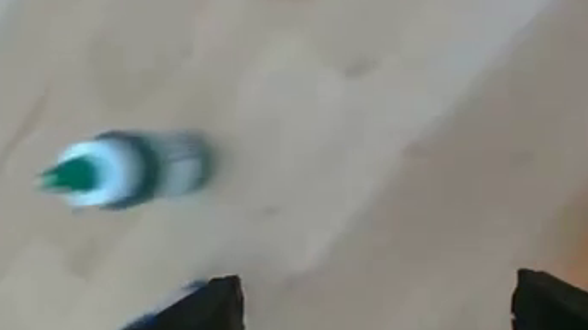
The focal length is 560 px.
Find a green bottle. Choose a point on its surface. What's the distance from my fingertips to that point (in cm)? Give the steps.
Where the fingertips would meet: at (374, 287), depth ≈ 11.0 cm
Green bottle: at (125, 168), depth ≈ 23.2 cm
Forward = object depth - fingertip depth = 23.2 - 11.0 = 12.2 cm
Right of the fingertips ≈ -9.3 cm
Down from the fingertips ≈ -2.9 cm
Total distance = sqrt(forward^2 + right^2 + down^2) = sqrt(12.2^2 + (-9.3)^2 + (-2.9)^2) = 15.6 cm
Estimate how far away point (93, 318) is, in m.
0.341
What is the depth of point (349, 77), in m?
0.294
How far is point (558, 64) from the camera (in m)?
0.274
